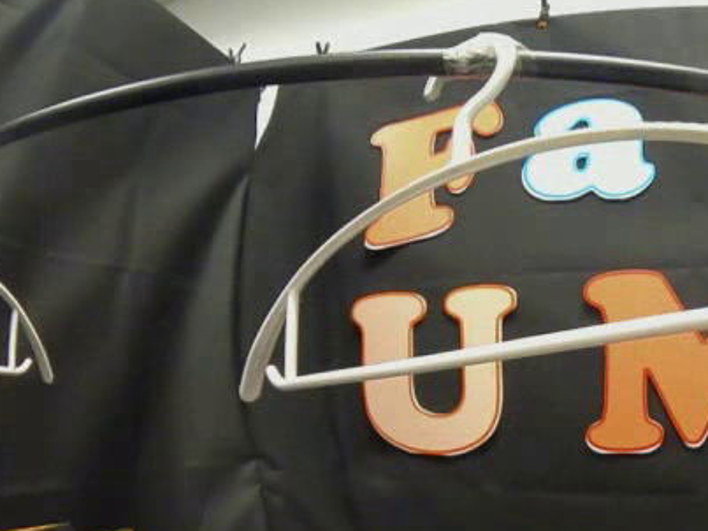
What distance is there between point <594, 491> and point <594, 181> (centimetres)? about 60.9 centimetres
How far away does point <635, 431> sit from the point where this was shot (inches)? about 28.7 inches
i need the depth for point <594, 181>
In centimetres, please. about 93.3 centimetres
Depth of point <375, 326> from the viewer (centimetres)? about 108.0 centimetres
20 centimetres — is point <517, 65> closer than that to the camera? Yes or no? no
